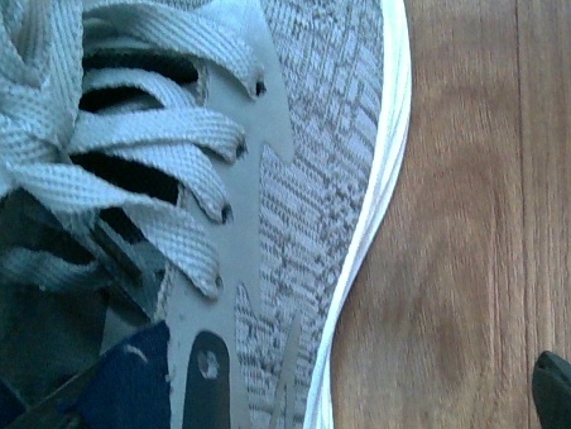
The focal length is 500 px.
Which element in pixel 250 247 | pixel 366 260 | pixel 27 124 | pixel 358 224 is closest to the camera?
pixel 27 124

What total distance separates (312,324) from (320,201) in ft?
0.094

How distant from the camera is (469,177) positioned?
0.512 ft

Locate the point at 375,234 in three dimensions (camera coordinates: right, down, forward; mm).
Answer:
(29, 7, 163)

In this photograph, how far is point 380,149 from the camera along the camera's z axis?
0.136m

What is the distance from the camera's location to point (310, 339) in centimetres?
11.7

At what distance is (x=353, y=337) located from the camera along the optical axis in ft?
0.541

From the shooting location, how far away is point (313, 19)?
11.8 centimetres

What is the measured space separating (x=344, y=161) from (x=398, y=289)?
0.058 metres

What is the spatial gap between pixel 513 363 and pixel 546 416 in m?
0.065

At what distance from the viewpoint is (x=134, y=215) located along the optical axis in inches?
3.10

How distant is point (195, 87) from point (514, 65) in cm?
10.4

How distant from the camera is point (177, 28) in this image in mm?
97

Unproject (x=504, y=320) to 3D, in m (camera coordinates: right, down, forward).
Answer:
(0.068, 0.033, 0.154)

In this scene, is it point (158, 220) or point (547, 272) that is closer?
point (158, 220)

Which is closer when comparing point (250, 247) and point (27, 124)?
point (27, 124)

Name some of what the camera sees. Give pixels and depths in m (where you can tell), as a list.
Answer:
- loose laces (75, 187)
- navy collar (128, 423): 0.067 m

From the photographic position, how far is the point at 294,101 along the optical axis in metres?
0.111
